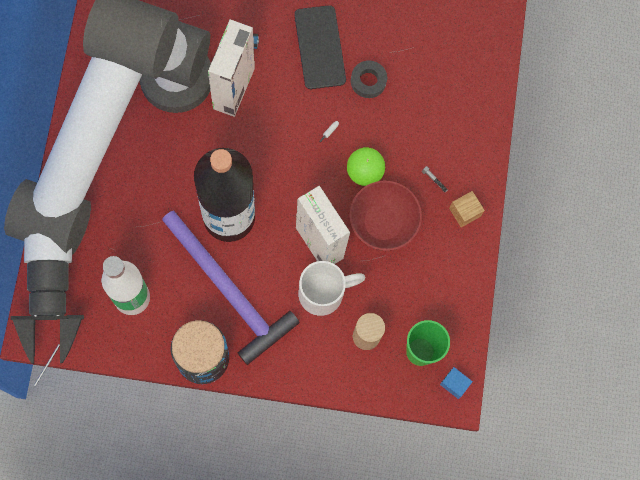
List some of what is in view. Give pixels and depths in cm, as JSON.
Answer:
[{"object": "block", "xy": [456, 383], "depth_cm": 187.9}]

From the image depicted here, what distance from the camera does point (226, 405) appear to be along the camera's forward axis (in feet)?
8.274

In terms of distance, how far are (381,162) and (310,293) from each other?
9.79 inches

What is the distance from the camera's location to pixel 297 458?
2.500 meters

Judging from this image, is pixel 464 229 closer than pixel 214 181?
No

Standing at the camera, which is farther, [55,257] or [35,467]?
[35,467]

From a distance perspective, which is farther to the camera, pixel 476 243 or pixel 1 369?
pixel 1 369

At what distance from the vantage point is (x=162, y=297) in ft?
6.318

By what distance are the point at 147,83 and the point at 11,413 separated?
903mm

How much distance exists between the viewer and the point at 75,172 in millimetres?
1740

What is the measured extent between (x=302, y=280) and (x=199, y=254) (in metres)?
0.177

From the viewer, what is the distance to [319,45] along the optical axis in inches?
80.19

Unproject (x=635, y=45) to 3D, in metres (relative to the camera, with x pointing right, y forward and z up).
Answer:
(0.749, 2.766, 0.462)

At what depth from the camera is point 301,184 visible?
1.982 meters

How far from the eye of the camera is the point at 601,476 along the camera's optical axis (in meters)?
2.515

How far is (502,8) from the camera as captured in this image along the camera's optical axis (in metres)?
2.076

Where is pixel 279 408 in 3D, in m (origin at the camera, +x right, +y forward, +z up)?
(-0.088, 2.525, -0.365)

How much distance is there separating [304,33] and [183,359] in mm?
633
